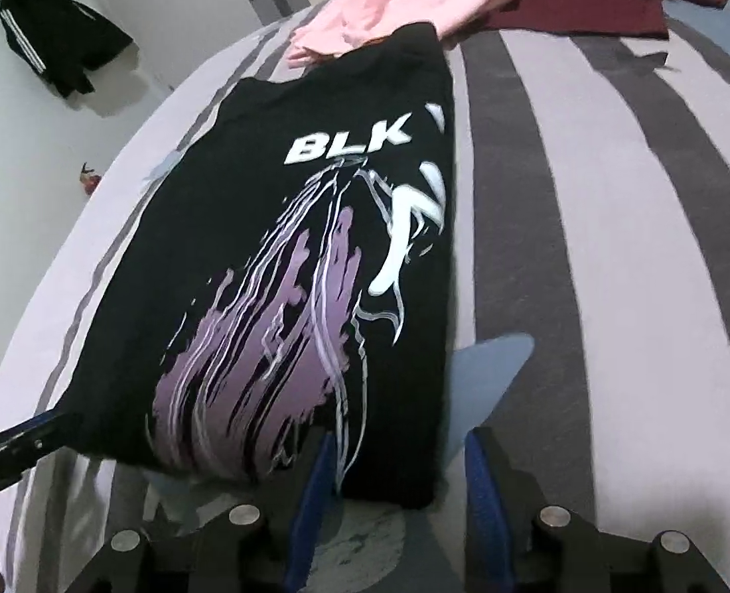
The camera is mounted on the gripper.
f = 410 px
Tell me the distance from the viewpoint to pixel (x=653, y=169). roughly 14.2 cm
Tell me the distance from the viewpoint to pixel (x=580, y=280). roughly 12.9 cm
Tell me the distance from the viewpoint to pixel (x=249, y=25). roughly 182.8 cm
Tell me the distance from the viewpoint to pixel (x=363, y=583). roughly 10.3 cm
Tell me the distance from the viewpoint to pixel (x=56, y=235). roughly 155.6 cm
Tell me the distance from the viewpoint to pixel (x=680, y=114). roughly 15.5 cm
